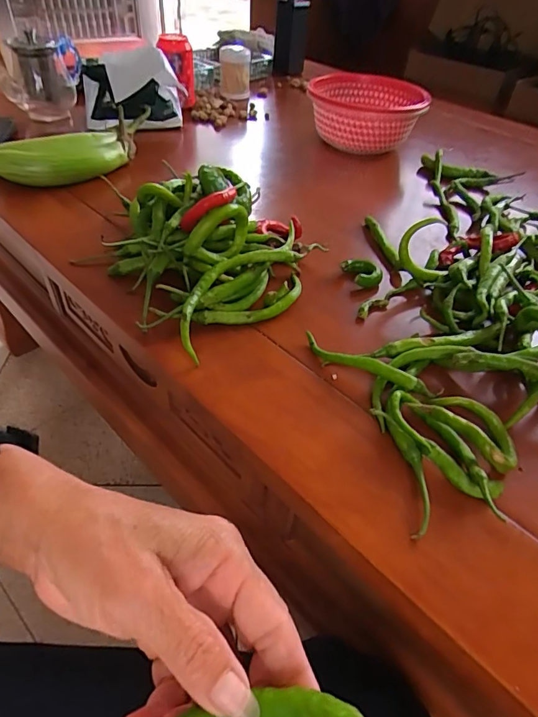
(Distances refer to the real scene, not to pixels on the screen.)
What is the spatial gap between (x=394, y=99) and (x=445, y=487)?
695 millimetres

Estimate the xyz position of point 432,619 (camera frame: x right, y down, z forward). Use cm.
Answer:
(8.7, 13.8, 24.0)

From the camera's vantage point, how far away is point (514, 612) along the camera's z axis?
0.244 m

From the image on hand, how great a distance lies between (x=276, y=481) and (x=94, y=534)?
0.149 m

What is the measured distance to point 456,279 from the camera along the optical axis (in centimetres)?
41.5

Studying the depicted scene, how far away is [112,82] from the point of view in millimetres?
666

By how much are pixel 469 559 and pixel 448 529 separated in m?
0.019

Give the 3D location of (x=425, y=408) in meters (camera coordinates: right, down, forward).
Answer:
(0.109, 0.035, 0.315)

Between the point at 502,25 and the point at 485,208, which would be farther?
the point at 502,25

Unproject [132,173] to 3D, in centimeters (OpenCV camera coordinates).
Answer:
(-18.7, -25.3, 61.9)

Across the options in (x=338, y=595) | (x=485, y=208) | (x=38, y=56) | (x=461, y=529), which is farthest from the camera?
(x=38, y=56)

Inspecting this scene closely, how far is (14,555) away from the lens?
19.4 cm

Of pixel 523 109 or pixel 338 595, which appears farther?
pixel 523 109

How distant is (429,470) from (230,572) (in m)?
0.168

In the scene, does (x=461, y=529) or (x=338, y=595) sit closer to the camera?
(x=461, y=529)

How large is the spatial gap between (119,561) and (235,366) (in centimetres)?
20.5

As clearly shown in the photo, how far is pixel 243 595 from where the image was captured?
0.603 ft

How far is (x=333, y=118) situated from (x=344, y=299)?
367mm

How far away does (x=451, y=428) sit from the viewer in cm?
30.2

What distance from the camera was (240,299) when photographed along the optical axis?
408 mm

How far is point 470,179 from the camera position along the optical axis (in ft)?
2.105

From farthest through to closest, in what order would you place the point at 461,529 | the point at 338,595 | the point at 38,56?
the point at 38,56 > the point at 338,595 > the point at 461,529

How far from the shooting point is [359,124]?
650mm
